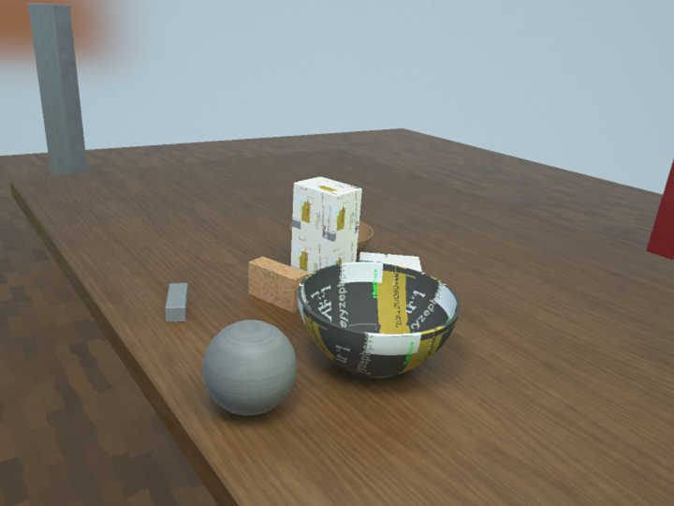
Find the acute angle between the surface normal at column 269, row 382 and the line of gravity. About 77 degrees.
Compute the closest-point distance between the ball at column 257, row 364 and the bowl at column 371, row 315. About 2 centimetres.
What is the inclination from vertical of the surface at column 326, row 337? About 17 degrees.
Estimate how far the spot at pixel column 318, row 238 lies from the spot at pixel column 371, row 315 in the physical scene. About 9 centimetres.
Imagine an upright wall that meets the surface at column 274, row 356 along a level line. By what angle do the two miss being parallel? About 40 degrees.
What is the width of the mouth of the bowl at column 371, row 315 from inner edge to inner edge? About 13 centimetres.
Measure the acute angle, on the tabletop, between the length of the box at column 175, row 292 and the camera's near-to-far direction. About 13 degrees.
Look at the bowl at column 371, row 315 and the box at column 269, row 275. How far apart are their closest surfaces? About 4 centimetres.
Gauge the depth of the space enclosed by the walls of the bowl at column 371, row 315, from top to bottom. About 6 centimetres.
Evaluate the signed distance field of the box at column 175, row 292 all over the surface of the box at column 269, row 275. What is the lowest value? About 6 centimetres.
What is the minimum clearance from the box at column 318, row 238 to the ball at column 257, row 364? About 13 centimetres.
